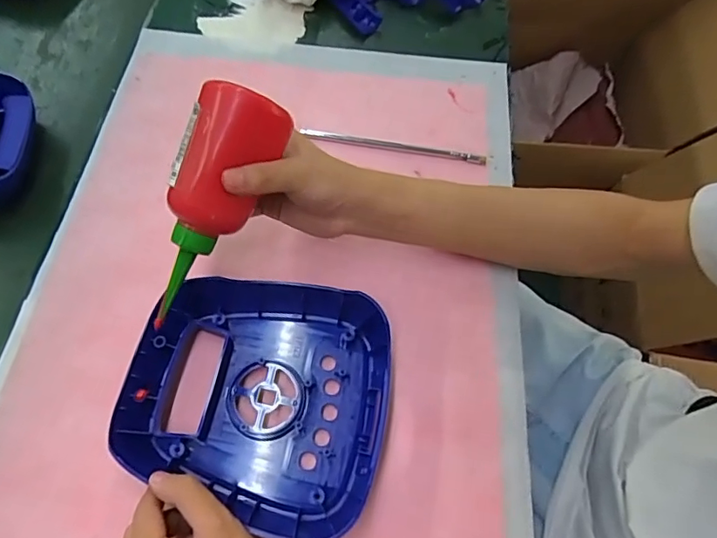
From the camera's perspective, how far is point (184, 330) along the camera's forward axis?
0.390m

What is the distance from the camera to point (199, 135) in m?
0.327

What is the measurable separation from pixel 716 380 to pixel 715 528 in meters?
0.563

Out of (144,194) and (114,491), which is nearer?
(114,491)

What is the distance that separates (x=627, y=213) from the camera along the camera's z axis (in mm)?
416

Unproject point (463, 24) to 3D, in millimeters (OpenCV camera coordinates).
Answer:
(121, -283, 598)

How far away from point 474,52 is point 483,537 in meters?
0.471

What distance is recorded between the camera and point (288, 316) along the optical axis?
421mm

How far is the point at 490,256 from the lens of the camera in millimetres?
442

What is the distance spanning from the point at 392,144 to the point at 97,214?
0.281 m

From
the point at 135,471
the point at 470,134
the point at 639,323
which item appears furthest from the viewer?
the point at 639,323

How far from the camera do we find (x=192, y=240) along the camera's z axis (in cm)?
34.6

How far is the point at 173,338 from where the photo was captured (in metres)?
0.385

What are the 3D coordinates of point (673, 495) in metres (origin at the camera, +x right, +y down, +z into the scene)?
(0.253, 0.182, 0.449)

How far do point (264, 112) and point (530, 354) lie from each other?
38.1 cm

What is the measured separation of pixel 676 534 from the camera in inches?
17.25

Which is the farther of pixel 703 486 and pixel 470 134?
pixel 470 134

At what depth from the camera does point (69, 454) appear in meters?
0.363

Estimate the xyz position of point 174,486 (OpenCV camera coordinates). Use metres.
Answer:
(-0.112, 0.132, 0.316)

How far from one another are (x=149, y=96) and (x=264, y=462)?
0.379 meters

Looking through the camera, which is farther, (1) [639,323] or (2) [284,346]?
(1) [639,323]

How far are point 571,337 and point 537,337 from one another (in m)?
0.042

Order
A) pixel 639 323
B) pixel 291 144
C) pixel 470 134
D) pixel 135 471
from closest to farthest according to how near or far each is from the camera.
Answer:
pixel 135 471, pixel 291 144, pixel 470 134, pixel 639 323
